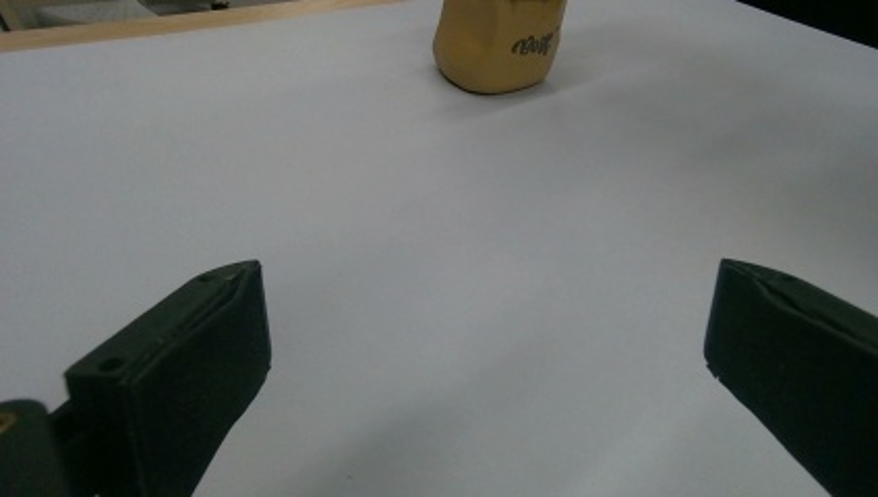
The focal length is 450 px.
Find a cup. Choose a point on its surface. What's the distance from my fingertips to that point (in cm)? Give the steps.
Where the fingertips would meet: pixel (478, 278), depth ≈ 11.4 cm
Cup: pixel (500, 42), depth ≈ 27.3 cm
Forward = object depth − fingertip depth = 27.3 − 11.4 = 15.9 cm
Right of the fingertips ≈ 2.7 cm
Down from the fingertips ≈ -13.3 cm
Straight-line distance = √(forward² + right² + down²) = √(15.9² + 2.7² + (-13.3)²) = 20.9 cm
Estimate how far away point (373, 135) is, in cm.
25.2
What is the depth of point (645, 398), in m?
0.15
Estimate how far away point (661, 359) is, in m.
0.17
